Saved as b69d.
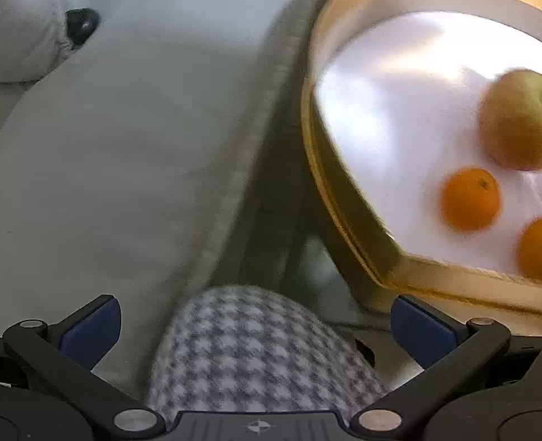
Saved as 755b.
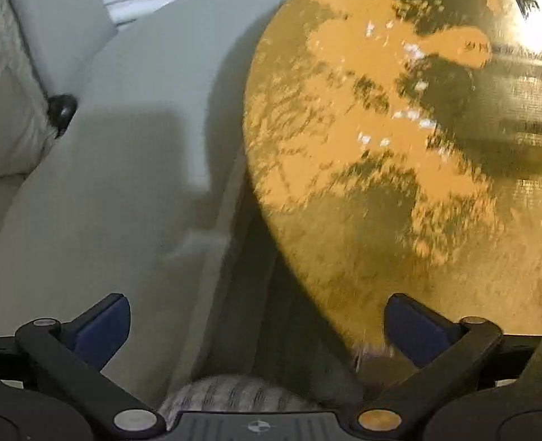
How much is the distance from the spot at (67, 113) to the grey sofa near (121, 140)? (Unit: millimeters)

Approx. 133 mm

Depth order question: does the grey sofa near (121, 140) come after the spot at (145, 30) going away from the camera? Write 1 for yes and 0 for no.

0

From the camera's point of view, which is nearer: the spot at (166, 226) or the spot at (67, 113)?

The spot at (166, 226)

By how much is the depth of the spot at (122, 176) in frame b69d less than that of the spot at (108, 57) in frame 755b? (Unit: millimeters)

141 mm

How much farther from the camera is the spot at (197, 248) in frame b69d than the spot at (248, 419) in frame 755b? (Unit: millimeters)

220 mm

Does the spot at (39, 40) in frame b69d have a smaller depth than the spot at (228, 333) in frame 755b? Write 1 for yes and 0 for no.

0

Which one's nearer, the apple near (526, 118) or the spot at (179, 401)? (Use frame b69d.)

The spot at (179, 401)

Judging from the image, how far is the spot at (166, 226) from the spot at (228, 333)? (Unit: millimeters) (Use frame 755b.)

Approx. 87 mm

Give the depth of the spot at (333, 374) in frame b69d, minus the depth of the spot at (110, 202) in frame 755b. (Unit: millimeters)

-94 mm

